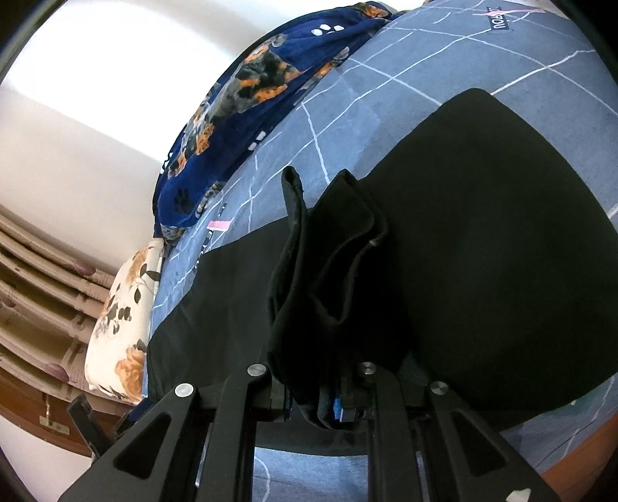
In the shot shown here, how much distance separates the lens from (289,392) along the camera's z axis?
76 mm

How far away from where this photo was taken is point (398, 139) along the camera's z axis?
6.22 inches

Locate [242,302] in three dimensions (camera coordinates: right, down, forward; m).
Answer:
(-0.060, 0.036, 0.209)

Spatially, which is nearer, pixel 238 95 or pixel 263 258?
pixel 263 258

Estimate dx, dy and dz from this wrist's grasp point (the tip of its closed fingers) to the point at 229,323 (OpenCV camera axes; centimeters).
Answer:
(-7.7, 2.1, 8.7)

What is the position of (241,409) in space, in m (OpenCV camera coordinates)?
(-0.020, 0.044, 0.060)

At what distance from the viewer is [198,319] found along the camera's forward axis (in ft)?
0.894

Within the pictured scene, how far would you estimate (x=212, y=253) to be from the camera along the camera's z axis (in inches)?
11.38

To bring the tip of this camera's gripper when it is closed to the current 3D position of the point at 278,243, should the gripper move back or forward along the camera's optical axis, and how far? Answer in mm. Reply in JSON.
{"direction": "forward", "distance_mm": 71}

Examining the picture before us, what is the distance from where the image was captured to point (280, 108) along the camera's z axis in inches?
14.28

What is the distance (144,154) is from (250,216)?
574 mm

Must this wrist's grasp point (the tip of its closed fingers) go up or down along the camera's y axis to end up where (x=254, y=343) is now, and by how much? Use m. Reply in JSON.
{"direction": "down", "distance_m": 0.028}

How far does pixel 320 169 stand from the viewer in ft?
0.722

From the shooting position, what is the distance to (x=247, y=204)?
320mm

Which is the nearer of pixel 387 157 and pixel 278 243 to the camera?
pixel 387 157

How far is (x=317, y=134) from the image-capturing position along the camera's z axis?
253 mm

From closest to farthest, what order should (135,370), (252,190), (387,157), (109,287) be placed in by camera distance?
(387,157) < (252,190) < (135,370) < (109,287)

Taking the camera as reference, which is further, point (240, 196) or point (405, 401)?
point (240, 196)

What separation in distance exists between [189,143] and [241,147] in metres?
0.161

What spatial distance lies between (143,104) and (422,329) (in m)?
0.761

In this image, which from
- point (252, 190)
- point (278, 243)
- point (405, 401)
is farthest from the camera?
point (252, 190)

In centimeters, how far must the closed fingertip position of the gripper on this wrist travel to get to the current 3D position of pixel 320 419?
5.4

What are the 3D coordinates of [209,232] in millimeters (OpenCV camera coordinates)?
(-182, -56, 412)

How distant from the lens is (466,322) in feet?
0.259

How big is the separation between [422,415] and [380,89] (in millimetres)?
279

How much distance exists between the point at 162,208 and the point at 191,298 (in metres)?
0.378

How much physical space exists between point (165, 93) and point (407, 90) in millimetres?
606
